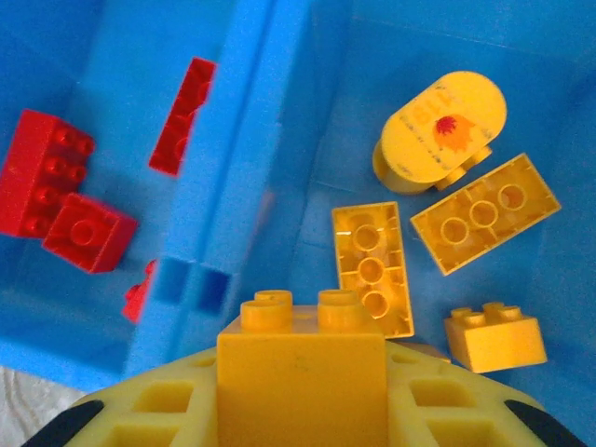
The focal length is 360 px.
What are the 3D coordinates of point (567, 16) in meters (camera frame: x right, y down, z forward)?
(0.130, -0.100, 0.174)

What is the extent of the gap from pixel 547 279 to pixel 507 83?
0.356ft

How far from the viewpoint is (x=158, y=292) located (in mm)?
92

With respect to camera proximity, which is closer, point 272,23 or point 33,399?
point 272,23

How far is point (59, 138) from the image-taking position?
19.0 cm

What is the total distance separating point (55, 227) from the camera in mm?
186

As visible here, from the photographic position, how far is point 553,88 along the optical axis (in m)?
0.197

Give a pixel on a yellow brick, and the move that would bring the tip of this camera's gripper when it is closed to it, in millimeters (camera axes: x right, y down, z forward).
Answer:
(300, 368), offset (-1, -10, -29)

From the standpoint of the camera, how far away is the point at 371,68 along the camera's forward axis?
0.681 ft

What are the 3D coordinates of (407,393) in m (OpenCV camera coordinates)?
(0.020, 0.031, 0.066)

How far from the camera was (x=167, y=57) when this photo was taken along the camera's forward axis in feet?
0.712

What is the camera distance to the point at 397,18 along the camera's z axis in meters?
0.203

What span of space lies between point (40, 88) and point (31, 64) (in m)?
0.012

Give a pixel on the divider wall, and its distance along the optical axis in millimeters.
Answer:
(247,140), 98 millimeters

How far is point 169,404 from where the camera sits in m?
0.069

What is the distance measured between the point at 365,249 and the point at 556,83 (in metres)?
0.141

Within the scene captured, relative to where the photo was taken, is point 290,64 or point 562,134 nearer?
point 290,64

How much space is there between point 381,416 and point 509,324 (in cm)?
12.5
